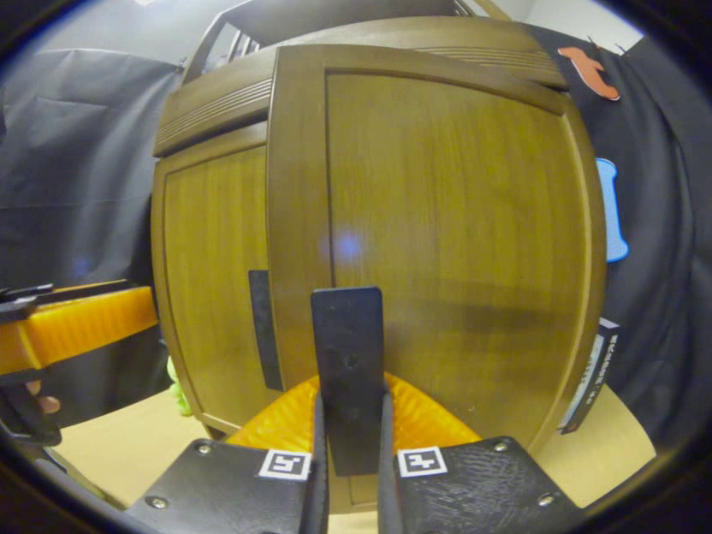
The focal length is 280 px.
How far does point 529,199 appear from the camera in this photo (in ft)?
0.445

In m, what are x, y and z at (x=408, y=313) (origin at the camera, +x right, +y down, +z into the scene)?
(0.030, 0.030, 0.151)

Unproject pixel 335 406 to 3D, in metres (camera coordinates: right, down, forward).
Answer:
(-0.009, 0.072, 0.111)

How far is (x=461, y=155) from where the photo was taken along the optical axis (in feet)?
0.455

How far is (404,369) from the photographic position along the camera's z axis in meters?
0.156

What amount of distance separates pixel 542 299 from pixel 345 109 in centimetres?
17.7

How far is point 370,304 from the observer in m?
0.113

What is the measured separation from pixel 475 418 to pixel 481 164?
194 millimetres

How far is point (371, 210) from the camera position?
5.75 inches

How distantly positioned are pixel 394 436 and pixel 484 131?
7.21 inches

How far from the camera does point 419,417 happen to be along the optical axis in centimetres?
9.5

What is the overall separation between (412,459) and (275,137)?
0.171 metres

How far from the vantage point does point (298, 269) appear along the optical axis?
0.141 m

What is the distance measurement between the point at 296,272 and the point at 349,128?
0.098 m

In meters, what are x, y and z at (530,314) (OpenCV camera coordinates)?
(0.108, 0.034, 0.144)

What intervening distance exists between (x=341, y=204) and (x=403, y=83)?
0.101 m

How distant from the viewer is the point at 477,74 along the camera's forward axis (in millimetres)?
125

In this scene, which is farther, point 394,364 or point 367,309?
point 394,364

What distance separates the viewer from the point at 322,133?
0.137 meters
